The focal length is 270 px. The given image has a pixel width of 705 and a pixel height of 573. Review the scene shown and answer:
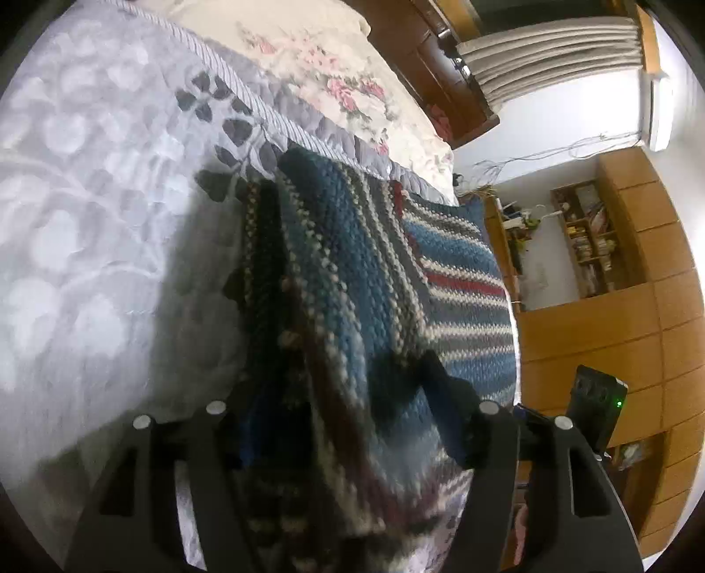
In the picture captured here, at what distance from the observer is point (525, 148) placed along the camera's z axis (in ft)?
5.427

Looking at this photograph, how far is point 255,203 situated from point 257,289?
5.3 cm

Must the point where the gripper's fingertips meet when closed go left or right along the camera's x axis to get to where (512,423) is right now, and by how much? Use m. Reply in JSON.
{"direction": "right", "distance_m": 0.048}

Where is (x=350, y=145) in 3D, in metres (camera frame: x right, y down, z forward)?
(-0.004, -0.148, 0.250)

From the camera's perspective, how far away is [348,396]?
8.4cm

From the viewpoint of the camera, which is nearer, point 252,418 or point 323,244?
point 252,418

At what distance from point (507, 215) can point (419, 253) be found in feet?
8.155

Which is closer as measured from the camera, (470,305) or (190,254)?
(190,254)

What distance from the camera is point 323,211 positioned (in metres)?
0.112

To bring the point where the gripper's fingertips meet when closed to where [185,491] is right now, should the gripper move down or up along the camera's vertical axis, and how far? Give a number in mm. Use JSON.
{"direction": "down", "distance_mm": 45}

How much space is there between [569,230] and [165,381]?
284.0cm

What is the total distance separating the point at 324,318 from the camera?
0.093m

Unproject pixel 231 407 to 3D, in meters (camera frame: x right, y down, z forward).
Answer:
(-0.040, 0.038, 0.075)

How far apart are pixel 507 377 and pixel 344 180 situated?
19.7cm

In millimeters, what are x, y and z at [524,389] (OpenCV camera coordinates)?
(1217, 715, 1569)

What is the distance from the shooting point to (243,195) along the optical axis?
0.150m

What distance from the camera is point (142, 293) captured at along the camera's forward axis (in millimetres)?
81

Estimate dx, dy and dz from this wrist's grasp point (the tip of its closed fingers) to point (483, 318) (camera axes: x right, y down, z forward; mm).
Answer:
(98, -13, 59)

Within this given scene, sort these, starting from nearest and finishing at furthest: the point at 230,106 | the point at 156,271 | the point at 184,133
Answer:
the point at 156,271 < the point at 184,133 < the point at 230,106

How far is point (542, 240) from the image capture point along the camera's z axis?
221.0cm

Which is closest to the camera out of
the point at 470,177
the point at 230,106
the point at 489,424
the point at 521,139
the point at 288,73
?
the point at 489,424

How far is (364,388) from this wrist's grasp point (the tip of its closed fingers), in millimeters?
41

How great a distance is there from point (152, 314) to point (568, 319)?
83.75 inches

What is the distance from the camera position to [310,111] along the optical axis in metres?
0.221

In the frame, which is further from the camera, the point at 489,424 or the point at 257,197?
the point at 257,197

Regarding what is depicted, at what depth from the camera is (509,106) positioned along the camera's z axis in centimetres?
129.1

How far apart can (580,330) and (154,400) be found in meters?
2.122
